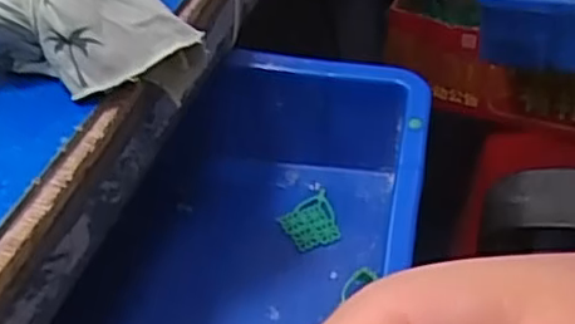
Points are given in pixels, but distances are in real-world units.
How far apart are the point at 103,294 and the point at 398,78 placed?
0.637 feet

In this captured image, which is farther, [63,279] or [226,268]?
[226,268]

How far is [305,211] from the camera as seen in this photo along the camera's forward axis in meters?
0.431

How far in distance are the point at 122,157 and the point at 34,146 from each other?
4.3 cm

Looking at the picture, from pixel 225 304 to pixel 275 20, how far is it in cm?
74.4

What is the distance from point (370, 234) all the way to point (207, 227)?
94 mm

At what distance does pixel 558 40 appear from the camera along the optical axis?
1.811ft

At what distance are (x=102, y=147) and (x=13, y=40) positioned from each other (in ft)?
0.182

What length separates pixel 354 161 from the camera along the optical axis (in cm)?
44.9

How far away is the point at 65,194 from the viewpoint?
0.895 ft

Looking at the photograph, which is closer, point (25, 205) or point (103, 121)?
point (25, 205)

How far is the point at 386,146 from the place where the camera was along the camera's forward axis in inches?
17.14

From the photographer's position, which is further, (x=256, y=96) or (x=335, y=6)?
(x=335, y=6)

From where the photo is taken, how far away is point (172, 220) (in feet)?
1.437

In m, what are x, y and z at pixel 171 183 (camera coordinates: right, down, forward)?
(-0.069, 0.013, 0.449)

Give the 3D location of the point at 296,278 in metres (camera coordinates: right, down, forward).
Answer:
(0.005, 0.062, 0.407)

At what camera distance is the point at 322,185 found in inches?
17.54

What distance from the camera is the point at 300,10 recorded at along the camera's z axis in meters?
1.048

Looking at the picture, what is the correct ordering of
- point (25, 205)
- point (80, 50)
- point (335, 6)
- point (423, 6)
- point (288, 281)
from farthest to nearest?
point (335, 6), point (423, 6), point (288, 281), point (80, 50), point (25, 205)

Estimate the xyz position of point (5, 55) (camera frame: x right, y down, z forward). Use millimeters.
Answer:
(-115, -43, 309)

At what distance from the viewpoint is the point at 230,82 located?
43.0cm

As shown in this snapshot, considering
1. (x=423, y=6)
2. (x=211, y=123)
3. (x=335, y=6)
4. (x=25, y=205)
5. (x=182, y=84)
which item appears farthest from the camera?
(x=335, y=6)

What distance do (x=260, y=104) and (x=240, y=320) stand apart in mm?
124
